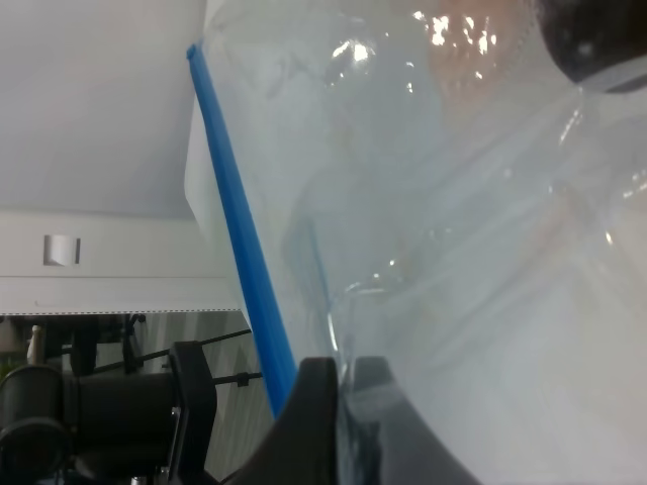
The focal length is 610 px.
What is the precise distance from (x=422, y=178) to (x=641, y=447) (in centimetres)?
27.7

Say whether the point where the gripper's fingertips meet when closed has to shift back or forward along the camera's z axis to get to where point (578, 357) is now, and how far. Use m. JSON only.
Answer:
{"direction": "forward", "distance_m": 0.130}

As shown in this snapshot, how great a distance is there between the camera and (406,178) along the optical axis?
1.205 feet

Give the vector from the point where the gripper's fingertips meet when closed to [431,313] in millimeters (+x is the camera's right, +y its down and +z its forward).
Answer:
(55, 6, 212)

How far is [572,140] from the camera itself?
0.936 feet

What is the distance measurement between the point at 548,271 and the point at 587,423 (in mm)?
187

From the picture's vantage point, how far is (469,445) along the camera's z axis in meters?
0.291

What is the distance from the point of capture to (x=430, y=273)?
34.0 cm

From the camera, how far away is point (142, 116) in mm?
869

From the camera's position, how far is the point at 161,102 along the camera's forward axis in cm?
86.8

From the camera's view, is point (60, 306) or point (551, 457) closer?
point (551, 457)

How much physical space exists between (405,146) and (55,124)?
631 millimetres

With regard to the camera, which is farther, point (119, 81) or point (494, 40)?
point (119, 81)

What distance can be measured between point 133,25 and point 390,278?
0.618 m

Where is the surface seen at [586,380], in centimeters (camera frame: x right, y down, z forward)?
(4.5, 2.3, 10.5)

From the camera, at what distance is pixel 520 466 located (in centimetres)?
26.3

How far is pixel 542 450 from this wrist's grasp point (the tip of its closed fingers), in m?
0.171

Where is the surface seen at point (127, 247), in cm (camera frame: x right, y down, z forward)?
(-48.2, 0.2, 152.4)

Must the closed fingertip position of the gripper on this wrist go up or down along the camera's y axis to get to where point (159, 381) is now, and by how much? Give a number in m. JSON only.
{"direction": "down", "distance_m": 0.100}

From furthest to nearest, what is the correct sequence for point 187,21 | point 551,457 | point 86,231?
point 86,231, point 187,21, point 551,457

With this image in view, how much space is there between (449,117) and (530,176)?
0.068 m

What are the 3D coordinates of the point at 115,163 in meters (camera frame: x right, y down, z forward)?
(-0.299, -0.121, 0.891)

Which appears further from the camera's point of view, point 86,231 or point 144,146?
point 86,231

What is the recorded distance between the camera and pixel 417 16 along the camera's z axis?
1.225 ft

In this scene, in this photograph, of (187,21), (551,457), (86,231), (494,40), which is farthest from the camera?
(86,231)

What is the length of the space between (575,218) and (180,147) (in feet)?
2.370

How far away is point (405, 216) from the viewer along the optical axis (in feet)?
1.187
